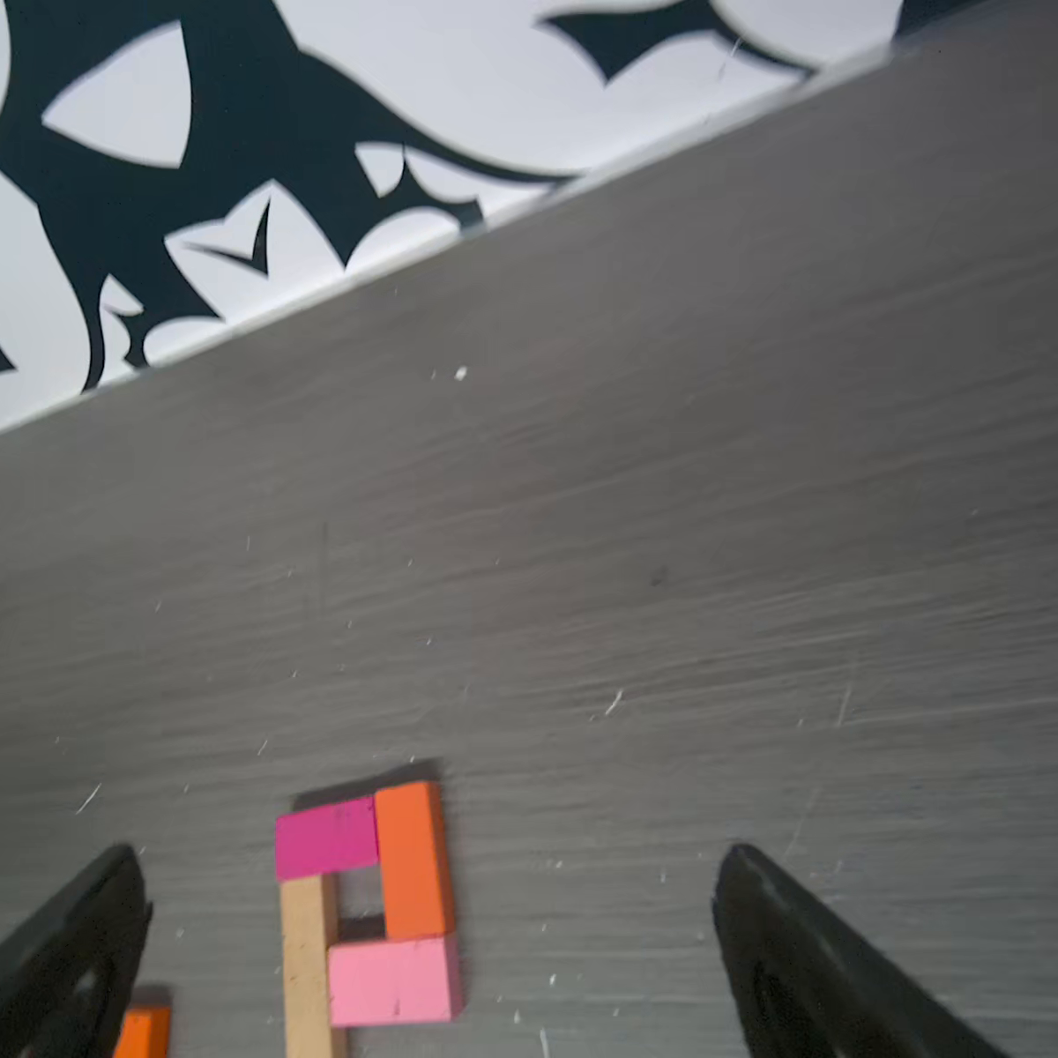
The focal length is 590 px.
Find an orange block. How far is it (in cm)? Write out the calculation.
Position in the image: (410, 806)
Opposite edges: (380, 864), (446, 858)
Span in the image = √((446 - 380)² + (864 - 858)²) = 66 px
True span ≈ 3.3 cm
Distance = focal length × true span / span in the image = 590 × 3.3 / 66 = 29.5 cm
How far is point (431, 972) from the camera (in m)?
0.259
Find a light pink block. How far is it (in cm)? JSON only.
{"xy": [392, 979], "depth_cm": 26.5}
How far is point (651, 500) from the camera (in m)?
0.307
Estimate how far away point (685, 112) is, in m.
0.384
